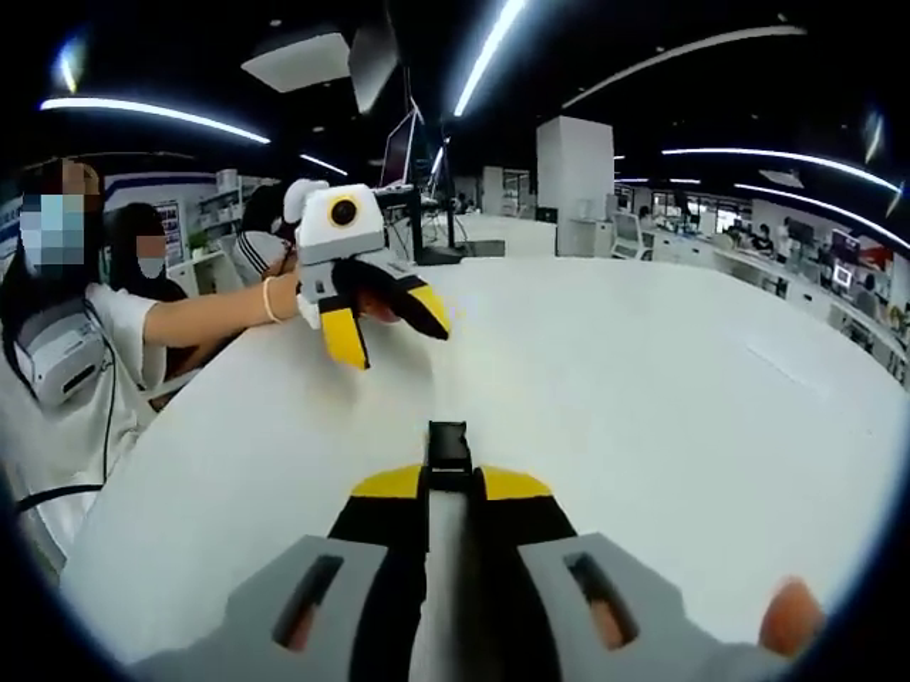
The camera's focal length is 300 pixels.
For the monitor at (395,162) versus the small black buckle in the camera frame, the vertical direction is up.
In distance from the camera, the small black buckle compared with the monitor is closer.
